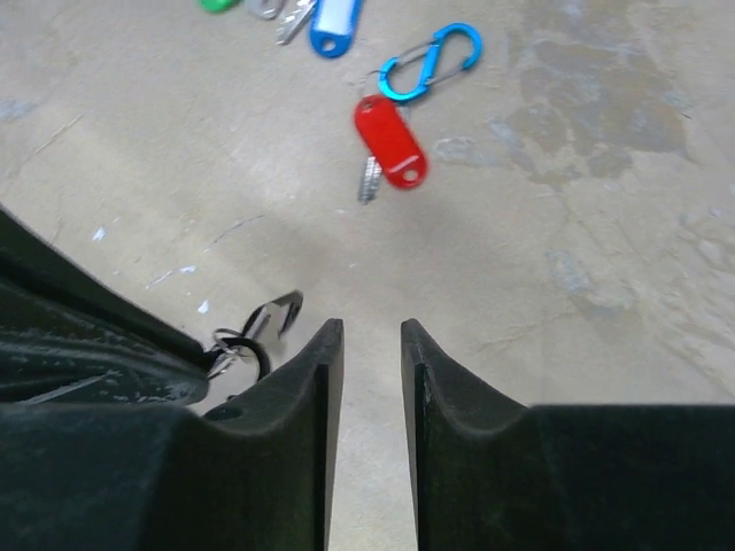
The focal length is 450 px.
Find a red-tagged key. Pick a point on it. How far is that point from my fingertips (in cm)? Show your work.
Where the fingertips would meet: pixel (371, 329), depth ≈ 15.0 cm
Red-tagged key: pixel (384, 131), depth ≈ 21.8 cm
Ahead = object depth - fingertip depth = 21.8 - 15.0 = 6.8 cm
Right of the fingertips ≈ 0.5 cm
Down from the fingertips ≈ -8.8 cm
Straight-line distance = sqrt(ahead^2 + right^2 + down^2) = sqrt(6.8^2 + 0.5^2 + (-8.8)^2) = 11.1 cm
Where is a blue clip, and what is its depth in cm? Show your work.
Location: (434, 45)
Edge pixels: (380, 90), (479, 35)
Apparent size = sqrt((479 - 380)^2 + (90 - 35)^2) = 113 px
Actual size ≈ 5.3 cm
Depth = focal length * actual size / apparent size = 450 * 5.3 / 113 = 21.1 cm
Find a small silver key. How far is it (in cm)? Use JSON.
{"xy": [292, 23], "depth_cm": 22.6}
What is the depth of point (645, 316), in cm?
21.0
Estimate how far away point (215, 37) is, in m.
0.231
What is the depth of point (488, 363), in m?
0.220
